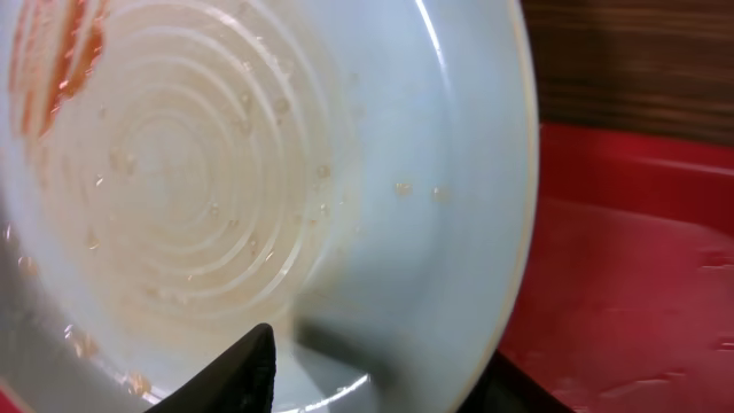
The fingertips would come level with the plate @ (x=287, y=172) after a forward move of 1.0 in.
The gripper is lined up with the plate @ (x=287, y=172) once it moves 0.8 in left and 1.4 in up.
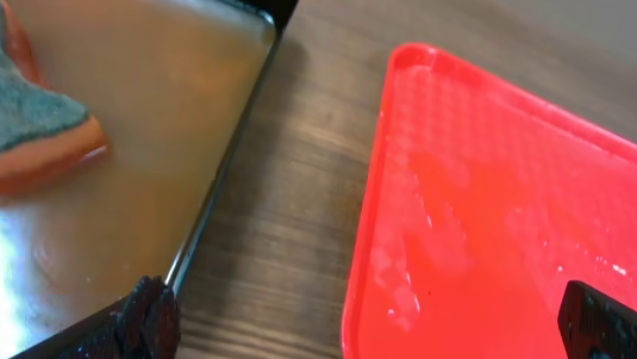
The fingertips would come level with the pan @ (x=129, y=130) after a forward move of 4.6 in.
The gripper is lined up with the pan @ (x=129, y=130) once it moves 4.9 in left and 0.1 in up.
